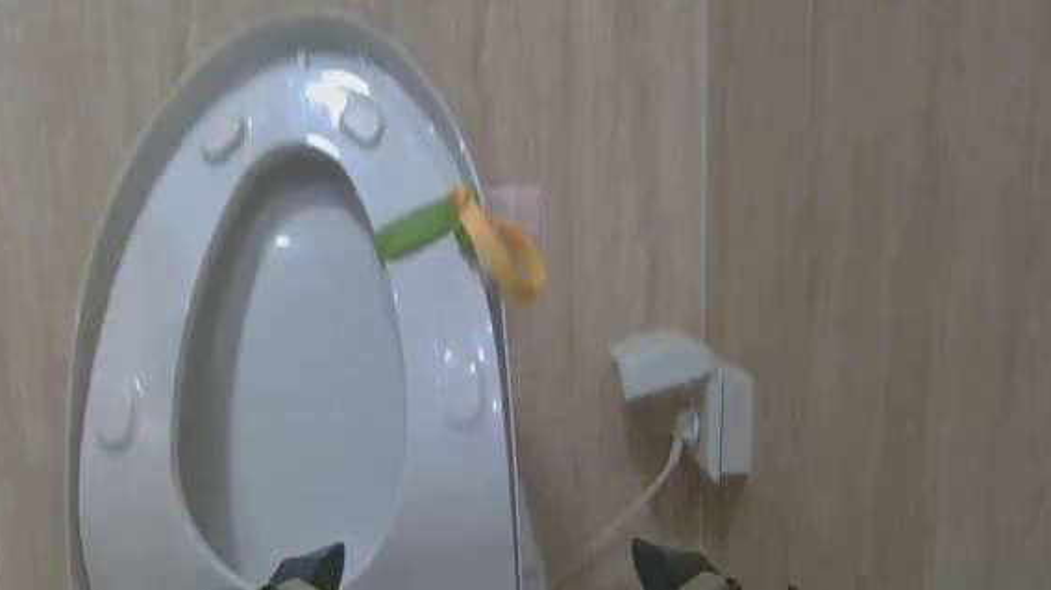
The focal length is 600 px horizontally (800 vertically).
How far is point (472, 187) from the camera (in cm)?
52.5
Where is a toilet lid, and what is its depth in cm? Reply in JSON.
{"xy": [287, 394], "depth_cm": 58.3}
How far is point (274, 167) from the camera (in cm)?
57.0
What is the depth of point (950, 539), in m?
0.422
